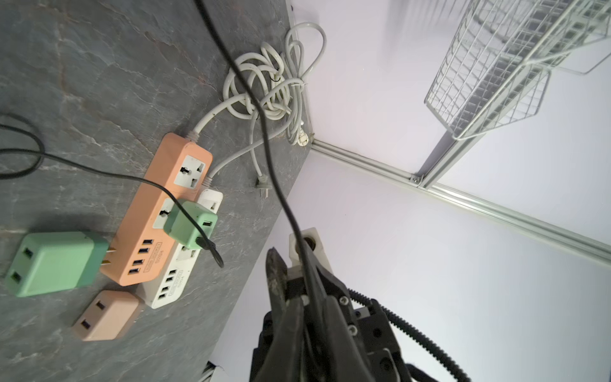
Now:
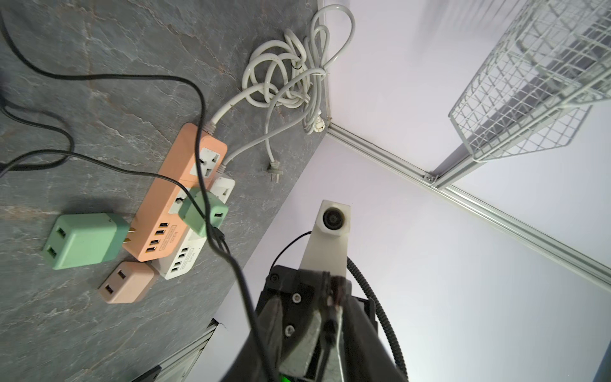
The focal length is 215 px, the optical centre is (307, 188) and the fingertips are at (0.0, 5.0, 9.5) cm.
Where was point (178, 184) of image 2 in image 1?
[164, 189]
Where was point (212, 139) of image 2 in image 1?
[196, 147]
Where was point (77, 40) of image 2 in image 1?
[49, 40]
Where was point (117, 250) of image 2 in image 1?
[95, 274]
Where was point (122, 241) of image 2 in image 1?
[100, 262]
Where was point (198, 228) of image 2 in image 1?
[186, 239]
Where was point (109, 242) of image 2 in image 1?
[85, 262]
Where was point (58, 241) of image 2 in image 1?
[23, 263]
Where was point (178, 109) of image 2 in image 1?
[159, 118]
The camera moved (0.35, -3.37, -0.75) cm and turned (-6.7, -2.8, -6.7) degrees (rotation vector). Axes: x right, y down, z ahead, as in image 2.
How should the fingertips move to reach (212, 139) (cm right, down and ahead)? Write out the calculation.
Same point in image 1: (196, 147)
Lens distortion: small
With the camera's turn undone = (196, 147) rotated by (6.7, 2.8, 6.7) degrees = (213, 109)
Shift in y = 109 - 139 = -30 px
Pixels from centre = 109 - 188 = -79 px
Depth = (focal length * move down - pixels from centre * move ahead) / shift = (215 * (-3.37) - (-79) * (-0.75)) / (-30) = (-724.55 - 59.25) / (-30) = -783.8 / (-30) = 26.1 cm
Right of the camera ≈ -11.6 cm
Down from the camera ≈ -5.5 cm
From the fingertips = (right, down, depth) - fingertips = (-11.6, -5.5, 26.1) - (0.0, 5.0, 9.5) = (-11.6, -10.5, 16.6) cm
Would the fingertips close on that exact spot? no
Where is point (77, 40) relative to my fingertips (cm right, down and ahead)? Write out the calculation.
Same point in image 1: (49, 40)
Lens distortion: small
With the camera's turn undone = (49, 40) rotated by (6.7, 2.8, 6.7) degrees = (70, -22)
Shift in y = -22 - 40 = -62 px
Pixels from centre = -22 - 188 = -210 px
Depth = (focal length * move down - pixels from centre * move ahead) / shift = (215 * (-3.37) - (-210) * (-0.75)) / (-62) = (-724.55 - 157.5) / (-62) = -882.05 / (-62) = 14.2 cm
Right of the camera ≈ -15.3 cm
Down from the camera ≈ -9.2 cm
From the fingertips = (right, down, depth) - fingertips = (-15.3, -9.2, 14.2) - (0.0, 5.0, 9.5) = (-15.3, -14.2, 4.7) cm
Would the fingertips close on that exact spot? no
